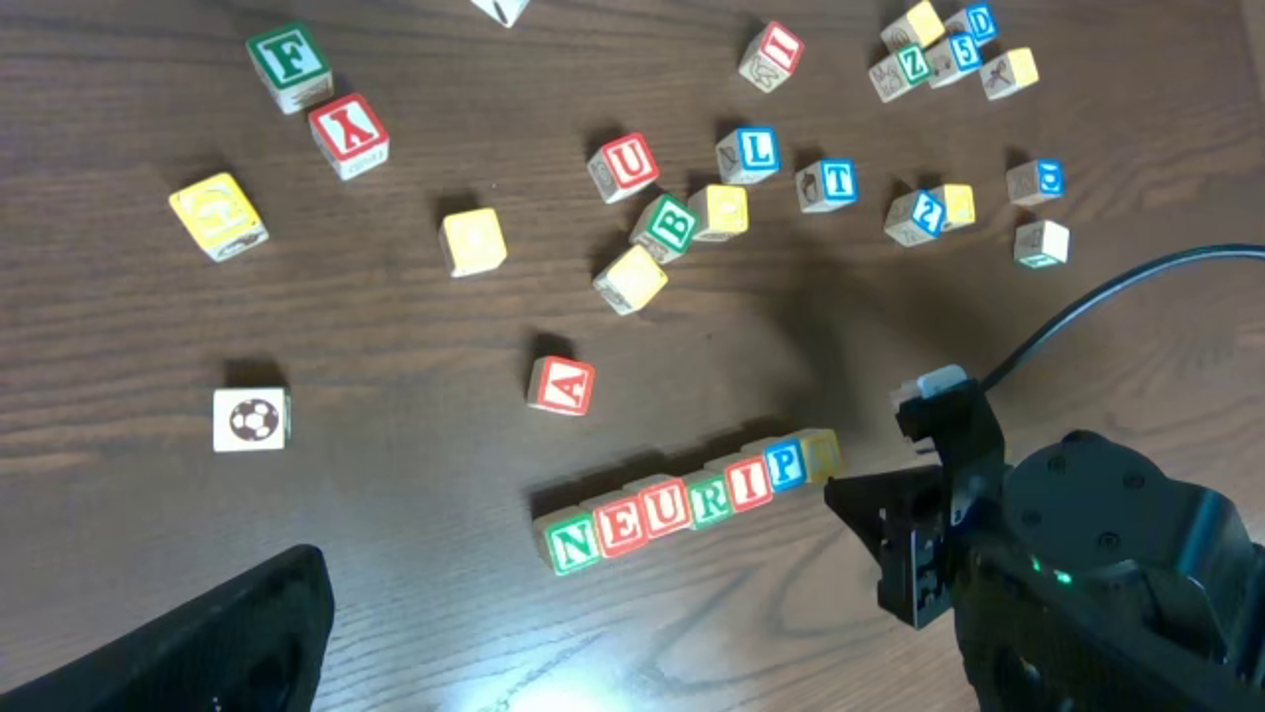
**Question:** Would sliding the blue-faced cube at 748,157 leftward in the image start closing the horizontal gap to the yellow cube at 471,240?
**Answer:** yes

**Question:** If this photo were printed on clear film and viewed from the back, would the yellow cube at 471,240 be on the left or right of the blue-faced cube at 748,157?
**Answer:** right

